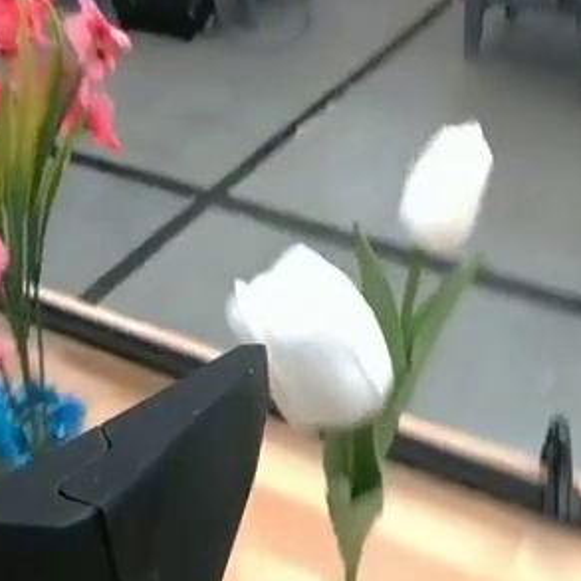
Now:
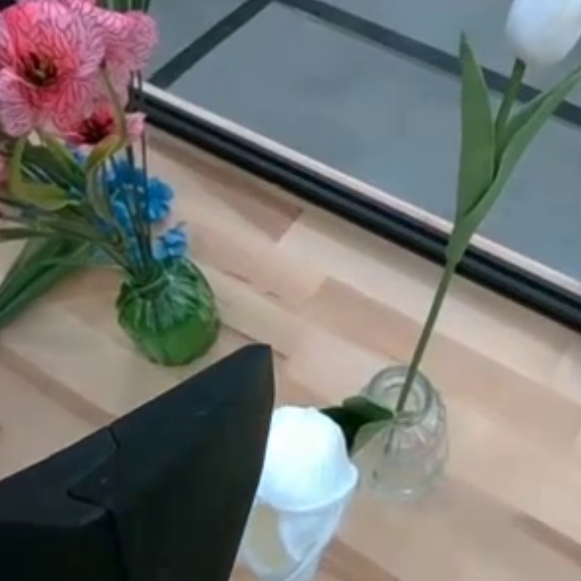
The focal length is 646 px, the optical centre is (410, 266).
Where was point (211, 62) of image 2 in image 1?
[148, 272]
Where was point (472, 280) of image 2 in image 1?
[412, 468]
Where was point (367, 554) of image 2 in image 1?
out of view
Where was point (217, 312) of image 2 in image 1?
hidden
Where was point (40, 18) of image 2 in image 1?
out of view
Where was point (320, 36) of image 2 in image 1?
[257, 236]
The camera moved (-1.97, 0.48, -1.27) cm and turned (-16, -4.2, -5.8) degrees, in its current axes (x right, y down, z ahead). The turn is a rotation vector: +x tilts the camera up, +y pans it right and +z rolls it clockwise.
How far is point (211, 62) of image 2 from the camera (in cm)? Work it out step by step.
Same point in image 1: (148, 272)
Lens distortion: small
Corrected for the turn = (148, 272) rotated by (16, 4.2, 5.8) degrees = (202, 65)
Parallax in x = 202 − 211 = -9 px, too small to triangulate
Depth by eye ≈ 190.6 cm
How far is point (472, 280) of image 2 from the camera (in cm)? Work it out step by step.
Same point in image 1: (412, 468)
Lens distortion: small
Corrected for the turn = (412, 468) rotated by (16, 4.2, 5.8) degrees = (448, 283)
Parallax in x = 448 − 472 = -24 px
Pixels from centre = 448 − 410 = 38 px
Depth = (focal length × move right − pixels from centre × move ahead) ÷ parallax = (646 × (-1.97) − 38 × (-1.27)) ÷ (-24) = (-1272.62 − (-48.26)) ÷ (-24) = -1224.36 ÷ (-24) = 51.0 cm
